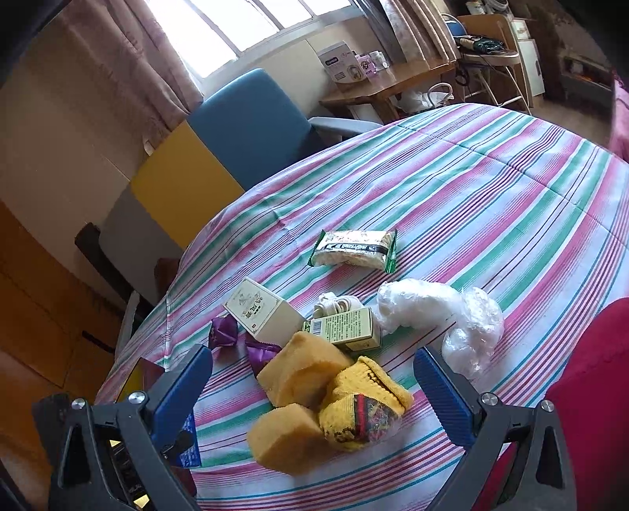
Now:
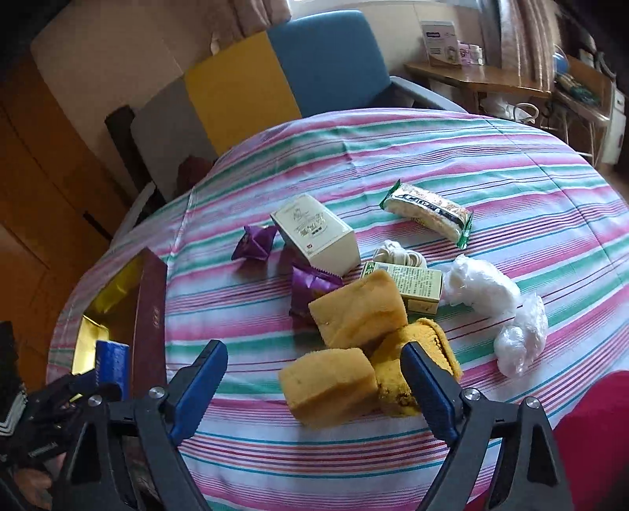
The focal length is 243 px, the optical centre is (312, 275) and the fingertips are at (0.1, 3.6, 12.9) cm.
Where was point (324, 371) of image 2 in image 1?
[272, 427]
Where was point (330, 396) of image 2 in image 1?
[281, 446]
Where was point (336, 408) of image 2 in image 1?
[295, 454]
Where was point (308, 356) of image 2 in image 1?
[262, 418]
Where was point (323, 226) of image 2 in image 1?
[261, 304]
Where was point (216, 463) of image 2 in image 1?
out of view
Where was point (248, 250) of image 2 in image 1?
[218, 341]
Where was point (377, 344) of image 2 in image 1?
[323, 392]
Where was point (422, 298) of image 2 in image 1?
[355, 339]
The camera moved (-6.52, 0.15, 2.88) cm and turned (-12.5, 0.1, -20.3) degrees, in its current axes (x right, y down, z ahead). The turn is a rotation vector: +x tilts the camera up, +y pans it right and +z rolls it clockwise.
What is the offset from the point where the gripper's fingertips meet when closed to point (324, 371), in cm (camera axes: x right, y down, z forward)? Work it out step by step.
Match in image 1: (272, 427)
Lens distortion: too large to triangulate
Depth ≈ 13.3 cm
Right of the camera ≈ 0.7 cm
Down from the camera ≈ 5.5 cm
Offset = (right, down, depth) - fingertips = (0.7, 5.5, 13.3) - (0.1, 3.6, 12.9) = (0.6, 1.9, 0.4) cm
Between the fingers? no
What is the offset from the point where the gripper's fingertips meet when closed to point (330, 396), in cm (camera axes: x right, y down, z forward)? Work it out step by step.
Match in image 1: (281, 446)
Lens distortion: too large to triangulate
Depth ≈ 12.5 cm
Right of the camera ≈ 1.0 cm
Down from the camera ≈ 6.8 cm
Offset = (right, down, depth) - fingertips = (1.0, 6.8, 12.5) - (0.1, 3.6, 12.9) = (0.9, 3.2, -0.4) cm
Between the fingers? no
